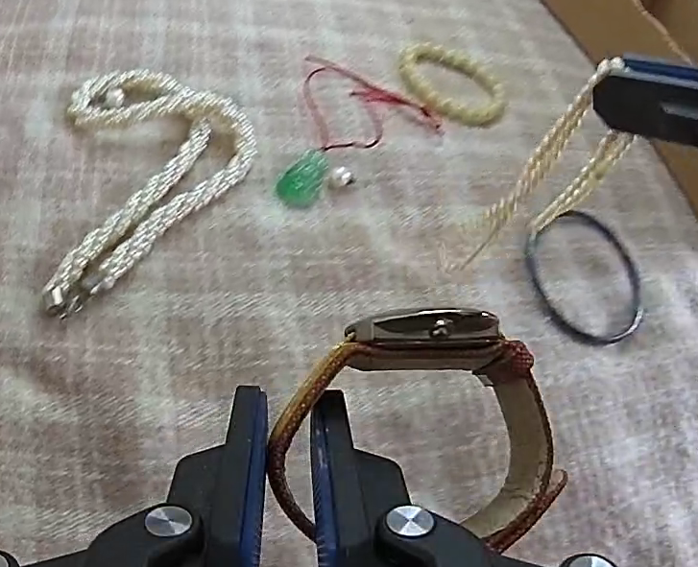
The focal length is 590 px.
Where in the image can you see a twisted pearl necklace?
(149, 199)

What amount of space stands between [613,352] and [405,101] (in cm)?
15.8

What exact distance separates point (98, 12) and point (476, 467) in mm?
278

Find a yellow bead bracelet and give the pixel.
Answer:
(451, 85)

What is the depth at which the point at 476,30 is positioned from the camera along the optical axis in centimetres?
35.0

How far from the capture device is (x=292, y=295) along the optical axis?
219mm

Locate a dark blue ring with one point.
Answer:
[583, 272]

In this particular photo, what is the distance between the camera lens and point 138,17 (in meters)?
0.271

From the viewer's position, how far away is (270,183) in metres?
0.242

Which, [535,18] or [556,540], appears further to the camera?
[535,18]

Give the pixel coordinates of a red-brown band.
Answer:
(524, 423)

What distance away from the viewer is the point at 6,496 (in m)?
0.154

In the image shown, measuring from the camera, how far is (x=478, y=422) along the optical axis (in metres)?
0.214

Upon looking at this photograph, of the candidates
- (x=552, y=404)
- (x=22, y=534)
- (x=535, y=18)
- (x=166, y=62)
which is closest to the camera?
(x=22, y=534)

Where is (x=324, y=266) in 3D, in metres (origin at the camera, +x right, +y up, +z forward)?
(-0.010, 0.007, 0.229)

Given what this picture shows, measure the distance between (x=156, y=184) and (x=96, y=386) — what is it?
3.31 inches

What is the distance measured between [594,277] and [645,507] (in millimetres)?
110

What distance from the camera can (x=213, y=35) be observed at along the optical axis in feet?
0.915

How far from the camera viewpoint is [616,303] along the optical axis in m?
0.265

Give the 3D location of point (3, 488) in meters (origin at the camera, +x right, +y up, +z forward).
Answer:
(-0.106, -0.066, 0.155)

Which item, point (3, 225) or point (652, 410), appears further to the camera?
point (652, 410)

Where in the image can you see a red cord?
(380, 96)
